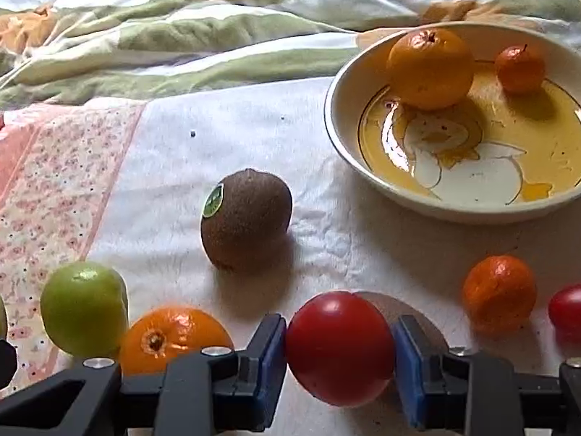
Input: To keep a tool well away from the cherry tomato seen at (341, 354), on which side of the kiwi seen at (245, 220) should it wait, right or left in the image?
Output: left
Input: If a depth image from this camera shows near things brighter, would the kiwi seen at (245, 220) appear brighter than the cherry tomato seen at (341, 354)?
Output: no
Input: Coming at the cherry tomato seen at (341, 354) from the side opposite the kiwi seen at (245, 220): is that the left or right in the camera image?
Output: right
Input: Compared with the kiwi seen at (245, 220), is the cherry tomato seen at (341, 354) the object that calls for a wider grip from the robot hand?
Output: no
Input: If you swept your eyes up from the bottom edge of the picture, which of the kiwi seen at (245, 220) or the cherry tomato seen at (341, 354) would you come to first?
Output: the cherry tomato
